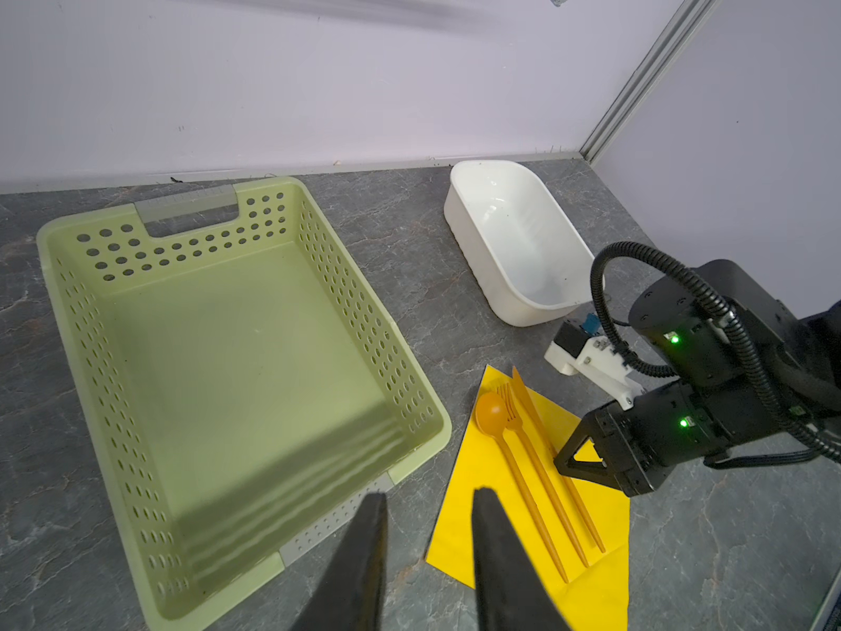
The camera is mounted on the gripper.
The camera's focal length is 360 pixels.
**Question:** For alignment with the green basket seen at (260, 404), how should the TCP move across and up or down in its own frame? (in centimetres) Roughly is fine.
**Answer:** Left by 15 centimetres, down by 13 centimetres

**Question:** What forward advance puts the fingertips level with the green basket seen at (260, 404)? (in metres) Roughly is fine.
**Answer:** Around 0.20 metres

